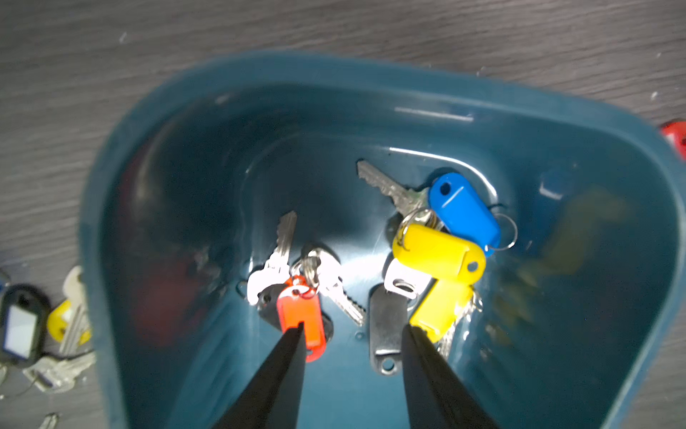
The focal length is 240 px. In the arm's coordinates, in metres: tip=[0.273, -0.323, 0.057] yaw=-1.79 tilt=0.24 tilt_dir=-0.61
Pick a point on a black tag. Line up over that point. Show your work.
Black tag: at (386, 326)
Spot straight below the gripper: (341, 288)
Gap right in the image ~ 0.025 m
Gap up in the image ~ -0.023 m
Image right, in the arm's axes = (cos(yaw), sin(yaw)) = (cos(-1.79), sin(-1.79)) = (-0.217, -0.976)
Image up, in the arm's axes = (-sin(yaw), cos(yaw)) = (0.976, -0.217)
Move = gap right * image right + gap up * image up = 0.025 * (-0.217, -0.976) + (-0.023) * (0.976, -0.217) = (-0.028, -0.019) m
Target = tip + move = (0.273, -0.323) + (-0.028, -0.019) = (0.245, -0.342) m
Length of the move = sqrt((-0.028)**2 + (-0.019)**2) = 0.034 m
Lined up already (within 0.02 m)? 0.034 >= 0.02, so no
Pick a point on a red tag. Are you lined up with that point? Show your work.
Red tag: at (302, 312)
Spot straight below the gripper: (341, 288)
Gap right in the image ~ -0.021 m
Gap up in the image ~ -0.010 m
Image right, in the arm's axes = (cos(yaw), sin(yaw)) = (cos(-1.79), sin(-1.79)) = (-0.217, -0.976)
Image up, in the arm's axes = (-sin(yaw), cos(yaw)) = (0.976, -0.217)
Move = gap right * image right + gap up * image up = -0.021 * (-0.217, -0.976) + (-0.010) * (0.976, -0.217) = (-0.005, 0.023) m
Target = tip + move = (0.273, -0.323) + (-0.005, 0.023) = (0.268, -0.300) m
Length of the move = sqrt((-0.005)**2 + 0.023**2) = 0.024 m
Lined up (within 0.02 m)? 0.024 >= 0.02, so no
